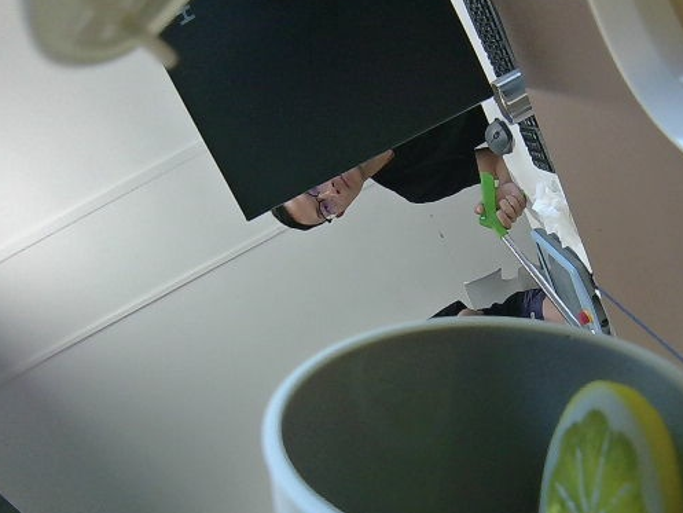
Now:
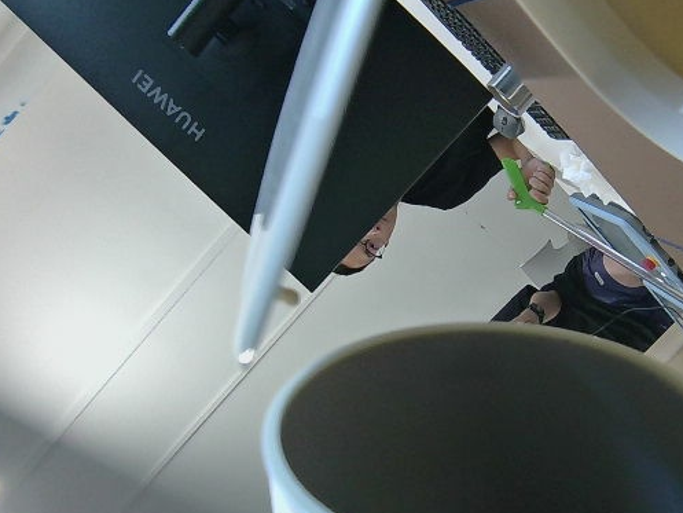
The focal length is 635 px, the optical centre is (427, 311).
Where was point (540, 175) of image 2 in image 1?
[512, 200]
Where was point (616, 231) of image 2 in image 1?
[564, 277]
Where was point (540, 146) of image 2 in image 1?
[522, 173]
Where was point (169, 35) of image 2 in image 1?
out of view
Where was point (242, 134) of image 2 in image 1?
[233, 35]
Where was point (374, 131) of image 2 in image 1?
[367, 83]
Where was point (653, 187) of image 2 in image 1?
[614, 235]
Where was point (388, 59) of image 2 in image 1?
[405, 18]
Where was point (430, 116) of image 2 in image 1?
[427, 89]
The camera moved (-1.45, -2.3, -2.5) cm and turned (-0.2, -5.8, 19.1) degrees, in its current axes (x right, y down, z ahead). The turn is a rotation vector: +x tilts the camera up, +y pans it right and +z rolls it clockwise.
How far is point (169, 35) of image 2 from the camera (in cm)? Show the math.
Match in image 1: out of view, so can't triangulate
Depth ≈ 72.9 cm
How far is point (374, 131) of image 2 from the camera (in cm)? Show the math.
Match in image 1: (367, 83)
Lens distortion: small
Without the rotation = (367, 83) rotated by (0.2, 5.8, -19.1) degrees = (359, 104)
Shift in y = 104 - 131 = -27 px
Pixels from centre = 104 - 311 = -207 px
Depth = (focal length × move down - pixels from centre × move ahead) / shift = (635 × (-2.3) - (-207) × (-2.5)) / (-27) = (-1460.5 - 517.5) / (-27) = -1978 / (-27) = 73.3 cm
